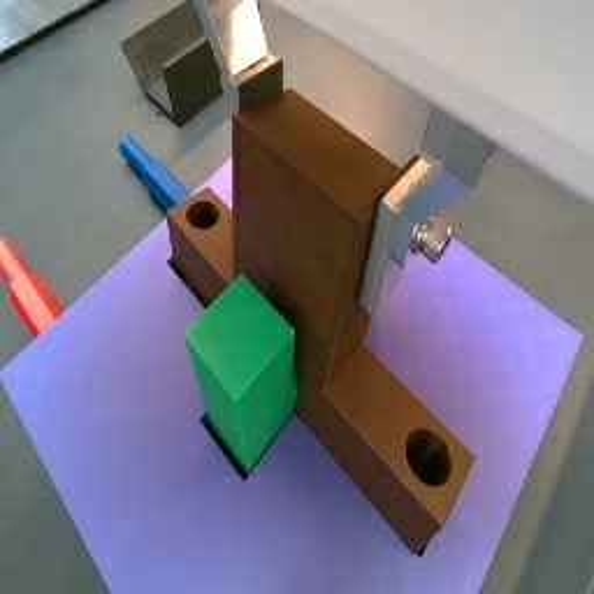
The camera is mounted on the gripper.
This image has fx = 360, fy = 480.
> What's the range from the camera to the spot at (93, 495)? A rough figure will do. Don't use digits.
seventeen centimetres
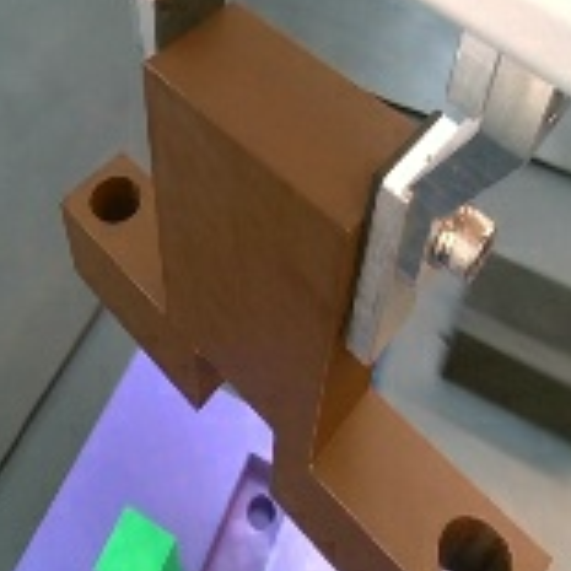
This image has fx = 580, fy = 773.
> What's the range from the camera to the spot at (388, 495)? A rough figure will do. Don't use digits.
seventeen centimetres
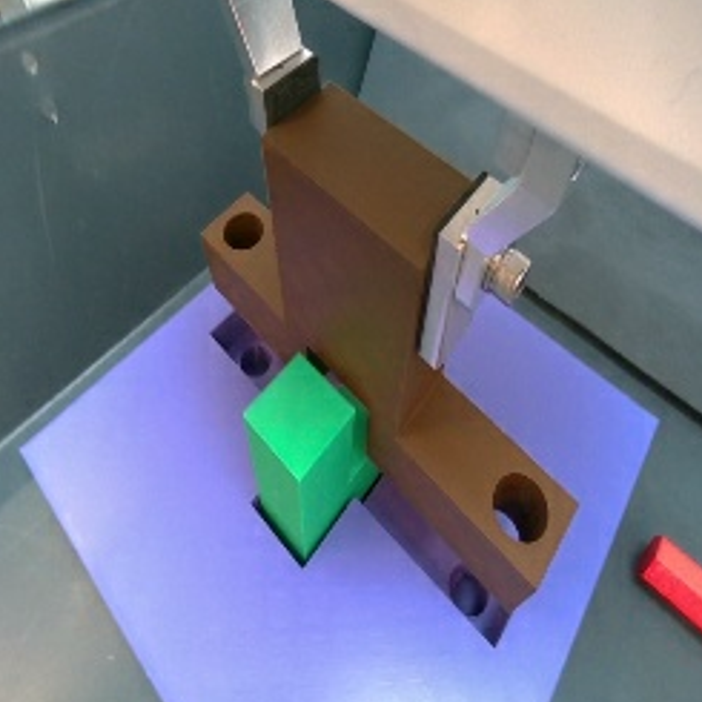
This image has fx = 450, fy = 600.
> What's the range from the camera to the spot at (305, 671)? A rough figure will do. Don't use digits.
seventeen centimetres
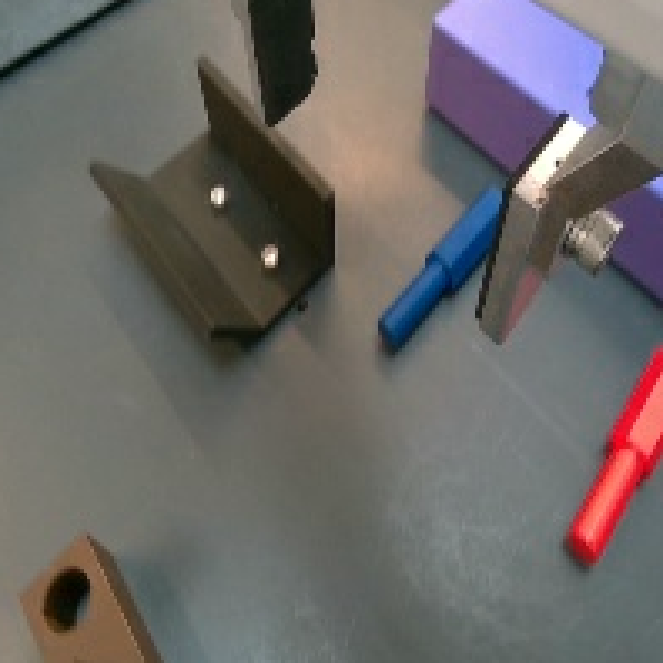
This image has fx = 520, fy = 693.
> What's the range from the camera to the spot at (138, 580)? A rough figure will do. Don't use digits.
twenty-five centimetres
